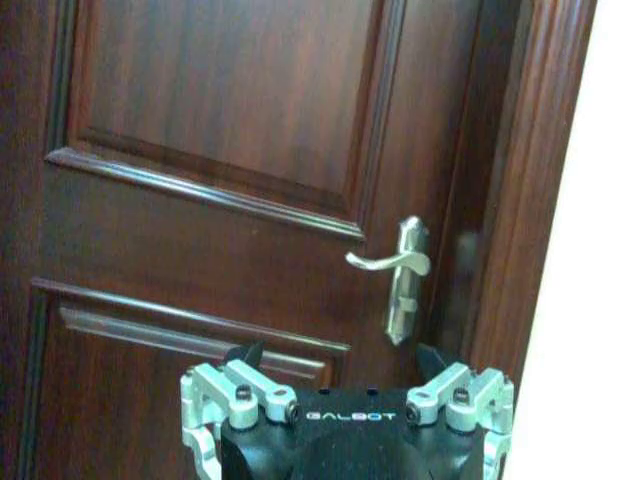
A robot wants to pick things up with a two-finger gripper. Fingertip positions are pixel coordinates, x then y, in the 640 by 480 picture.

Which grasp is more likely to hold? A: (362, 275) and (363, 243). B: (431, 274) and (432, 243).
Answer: A

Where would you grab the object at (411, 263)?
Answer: [[382, 273], [384, 243]]

